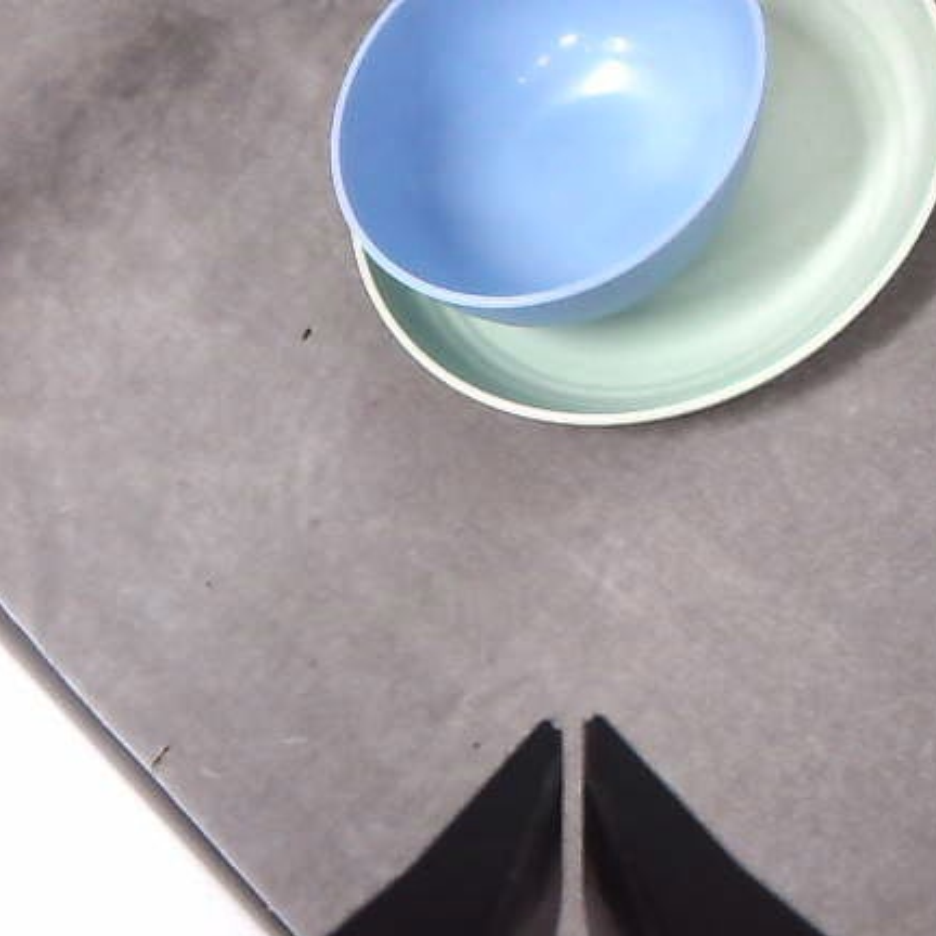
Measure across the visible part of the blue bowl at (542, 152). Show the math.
True size ≈ 12.9 cm
Edges: (332, 162), (744, 162)
Size in pixels = 744 - 332 = 412 px
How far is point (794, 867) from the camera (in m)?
0.270
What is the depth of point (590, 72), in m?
0.351
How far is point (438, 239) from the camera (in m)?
0.331
